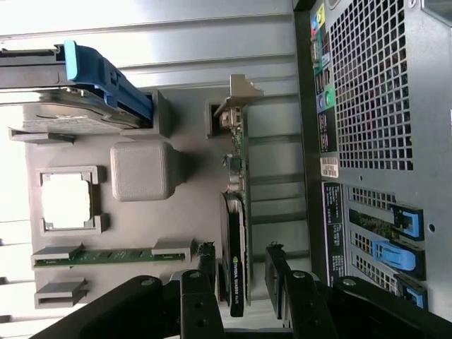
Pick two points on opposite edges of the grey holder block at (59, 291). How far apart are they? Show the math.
Physical size ~ 2.6 cm
Opposite edges: (58, 281), (62, 307)
Size in the image = sqrt((62 - 58)**2 + (307 - 281)**2) = 26 px
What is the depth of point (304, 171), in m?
0.265
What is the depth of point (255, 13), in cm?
27.1
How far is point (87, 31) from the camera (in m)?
0.273
